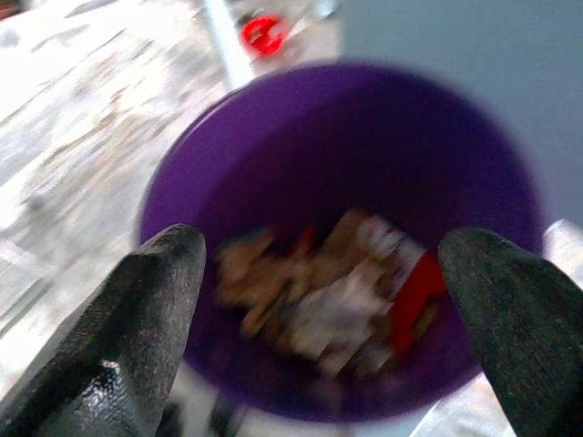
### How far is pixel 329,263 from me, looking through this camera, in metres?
0.447

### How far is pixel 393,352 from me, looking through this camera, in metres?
0.387

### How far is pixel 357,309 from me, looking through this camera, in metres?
0.399

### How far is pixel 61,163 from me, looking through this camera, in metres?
1.215

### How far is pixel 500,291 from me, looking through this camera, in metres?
0.077

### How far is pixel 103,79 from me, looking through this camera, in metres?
1.362

